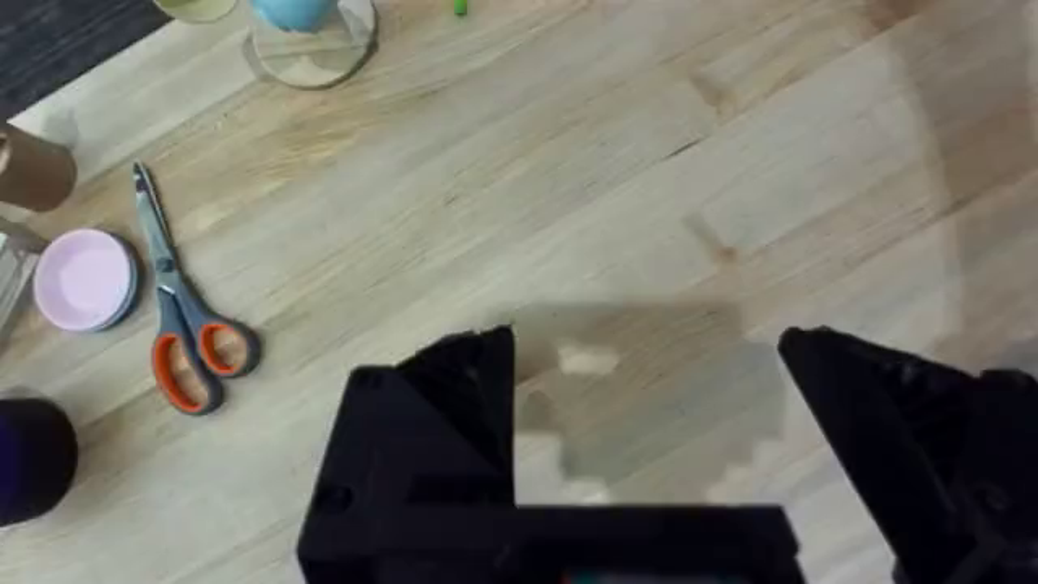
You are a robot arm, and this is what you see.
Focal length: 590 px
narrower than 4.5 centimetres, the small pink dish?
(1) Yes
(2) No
2
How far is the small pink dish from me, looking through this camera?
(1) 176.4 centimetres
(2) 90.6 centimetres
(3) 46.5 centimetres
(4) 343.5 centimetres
3
